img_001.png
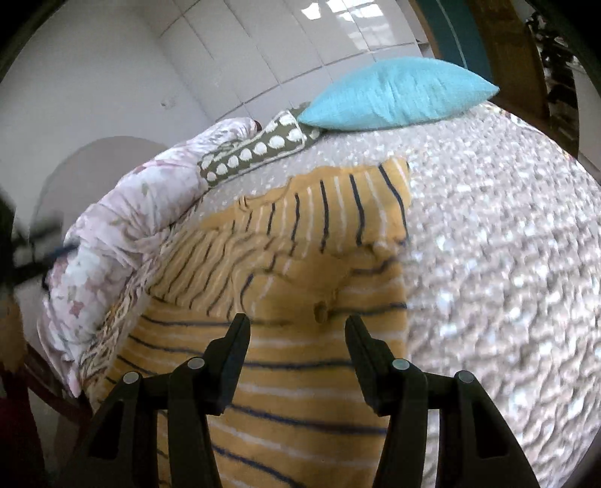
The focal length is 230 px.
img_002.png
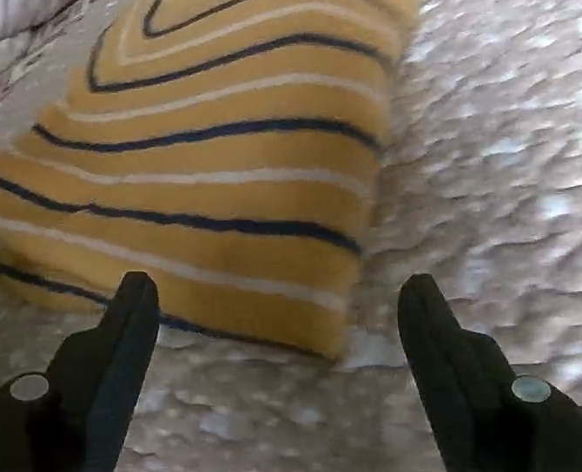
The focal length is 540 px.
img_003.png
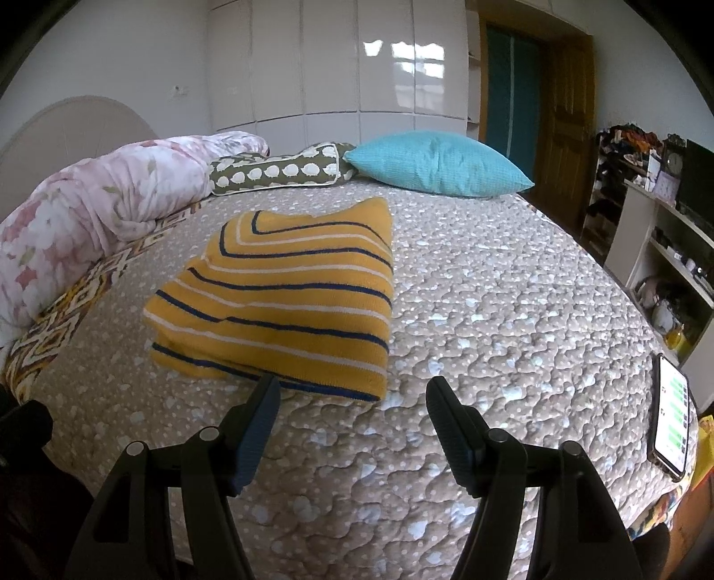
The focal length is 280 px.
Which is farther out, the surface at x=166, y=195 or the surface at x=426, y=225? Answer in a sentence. Of the surface at x=166, y=195 and the surface at x=426, y=225, the camera is farther from the surface at x=166, y=195.
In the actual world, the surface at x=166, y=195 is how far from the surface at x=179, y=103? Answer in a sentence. Between the surface at x=166, y=195 and the surface at x=179, y=103, the distance is 65.6 inches.
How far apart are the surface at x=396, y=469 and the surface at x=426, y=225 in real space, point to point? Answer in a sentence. The distance of the surface at x=396, y=469 from the surface at x=426, y=225 is about 15.2 inches.
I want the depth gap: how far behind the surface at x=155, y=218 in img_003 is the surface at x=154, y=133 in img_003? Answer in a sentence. The surface at x=154, y=133 in img_003 sits deeper in the scene than the surface at x=155, y=218 in img_003, by 24.2 inches.
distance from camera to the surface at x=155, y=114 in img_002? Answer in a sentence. In camera coordinates, the surface at x=155, y=114 in img_002 has a depth of 9.8 inches.
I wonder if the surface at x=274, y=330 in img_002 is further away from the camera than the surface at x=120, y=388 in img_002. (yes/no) yes
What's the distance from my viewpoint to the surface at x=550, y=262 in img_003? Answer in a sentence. The surface at x=550, y=262 in img_003 appears at a camera distance of 13.2 inches.
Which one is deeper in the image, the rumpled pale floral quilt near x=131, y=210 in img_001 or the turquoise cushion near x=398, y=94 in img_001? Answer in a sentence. Of the pair the turquoise cushion near x=398, y=94 in img_001 and the rumpled pale floral quilt near x=131, y=210 in img_001, the one farther out is the rumpled pale floral quilt.
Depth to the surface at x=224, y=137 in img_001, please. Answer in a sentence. The picture puts the surface at x=224, y=137 in img_001 at a depth of 36.1 inches.
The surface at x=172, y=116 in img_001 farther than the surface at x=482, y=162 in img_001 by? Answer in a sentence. From the viewpoint, the surface at x=172, y=116 in img_001 is farther than the surface at x=482, y=162 in img_001 by approximately 54.3 inches.
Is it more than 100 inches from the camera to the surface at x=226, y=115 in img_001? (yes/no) no
